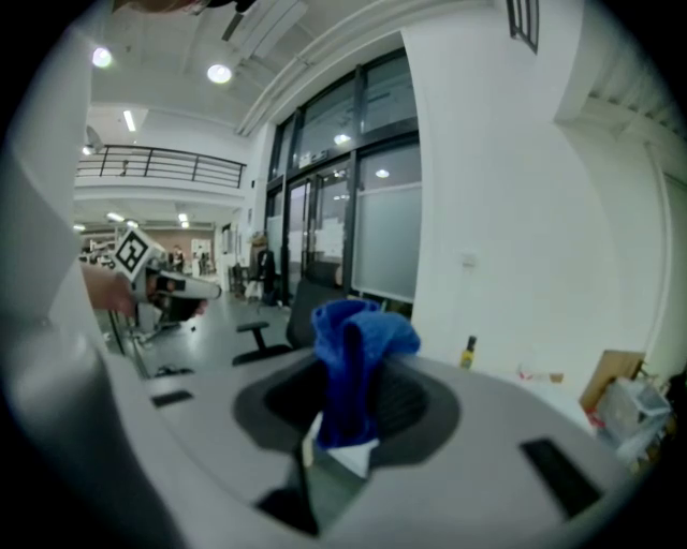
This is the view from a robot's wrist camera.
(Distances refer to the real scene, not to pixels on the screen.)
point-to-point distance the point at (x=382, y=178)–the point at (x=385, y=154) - 0.32 meters.
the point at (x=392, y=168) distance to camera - 1.69 meters.
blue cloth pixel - (x=354, y=359)
